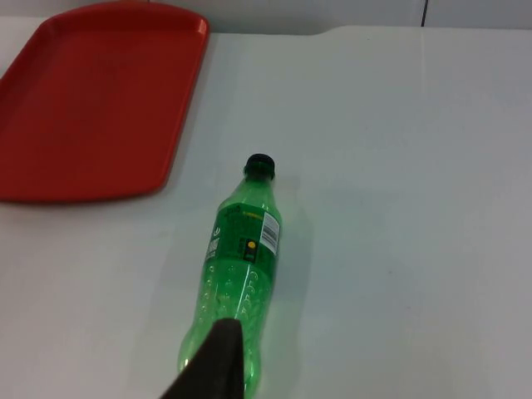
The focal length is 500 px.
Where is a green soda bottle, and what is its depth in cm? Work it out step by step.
Pixel: (238, 266)
Edges: (205, 263), (273, 281)
Size in pixels = √((273 - 205)² + (281 - 263)²) = 70 px
Actual size ≈ 5.8 cm
Distance from the camera = focal length · actual size / size in pixels = 500 · 5.8 / 70 = 41.4 cm
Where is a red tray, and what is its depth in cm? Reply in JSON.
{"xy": [96, 89], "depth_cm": 66.2}
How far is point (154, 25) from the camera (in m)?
0.743
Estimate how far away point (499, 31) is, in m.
0.700
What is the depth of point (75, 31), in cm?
75.5
